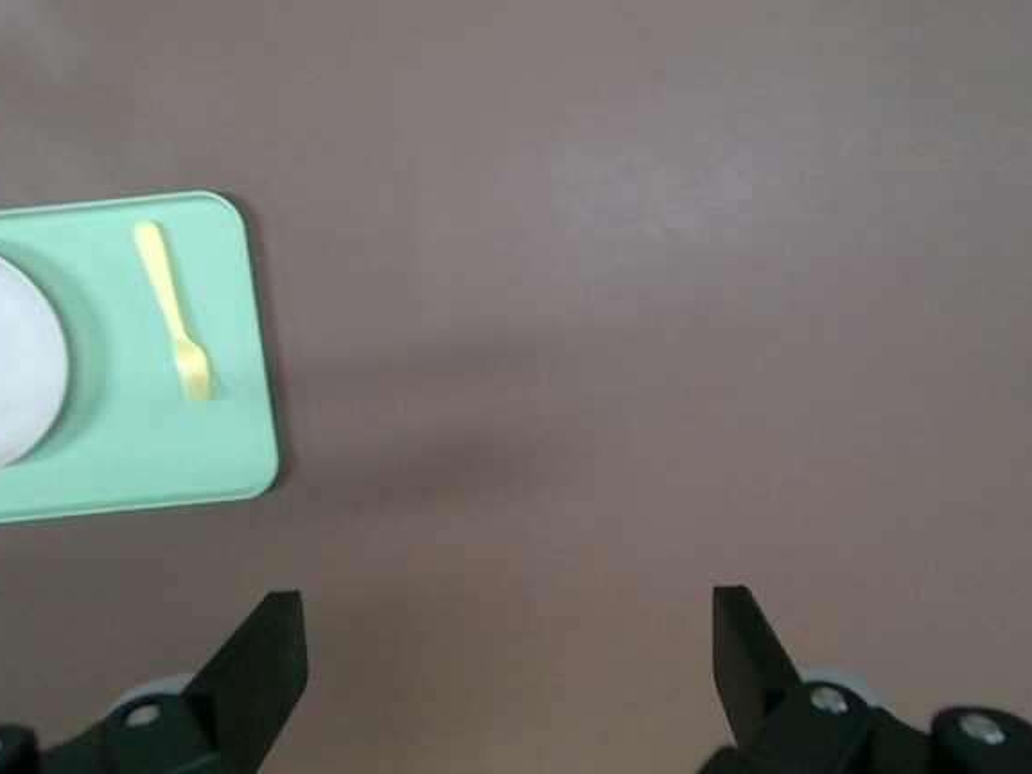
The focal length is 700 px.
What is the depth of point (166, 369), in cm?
59.9
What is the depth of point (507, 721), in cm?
64.5
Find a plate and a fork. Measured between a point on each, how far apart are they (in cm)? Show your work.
Plate: pixel (9, 383), depth ~ 59.5 cm
Fork: pixel (171, 313), depth ~ 59.0 cm
Difference across the image ~ 15.6 cm
Depth difference = 59.5 - 59.0 = 0.5 cm
Distance = sqrt(difference across the image**2 + depth difference**2) = sqrt(15.6**2 + 0.5**2) = 15.6 cm
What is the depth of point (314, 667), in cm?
63.8
